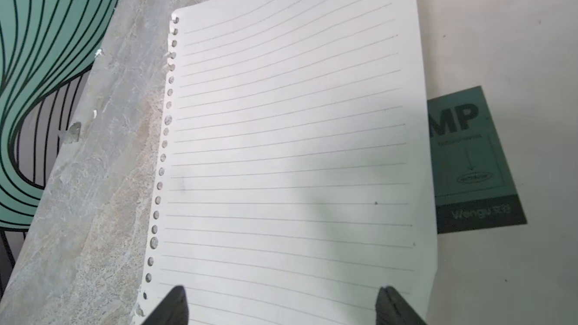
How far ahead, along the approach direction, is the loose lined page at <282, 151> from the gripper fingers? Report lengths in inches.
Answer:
The loose lined page at <282, 151> is 3.5 in ahead.
